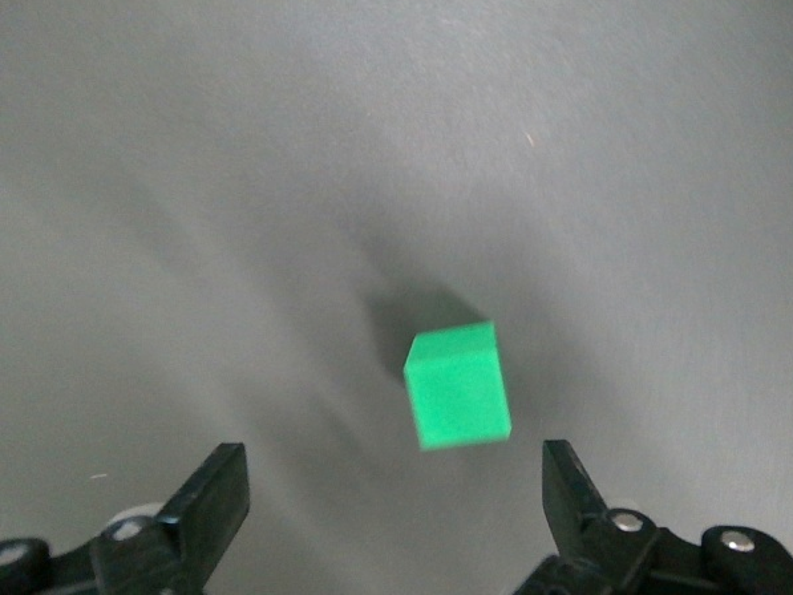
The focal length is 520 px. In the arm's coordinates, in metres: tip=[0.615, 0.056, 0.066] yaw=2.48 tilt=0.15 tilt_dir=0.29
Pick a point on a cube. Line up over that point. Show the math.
Cube: at (458, 385)
Going straight down, the gripper lands at: (408, 429)
Gap right in the picture ~ 0.019 m
Gap up in the picture ~ 0.018 m
Picture right, in the arm's axes = (cos(yaw), sin(yaw)) = (cos(2.48), sin(2.48)) = (-0.789, 0.614)
Picture up, in the arm's axes = (-sin(yaw), cos(yaw)) = (-0.614, -0.789)
Move = gap right * picture right + gap up * picture up = 0.019 * (-0.789, 0.614) + 0.018 * (-0.614, -0.789) = (-0.026, -0.003) m
New position = tip + move = (0.615, 0.056) + (-0.026, -0.003) = (0.589, 0.053) m
Distance to move = sqrt((-0.026)**2 + (-0.003)**2) = 0.026 m
Lined up before moving (within 0.02 m)? 0.026 >= 0.02, so no
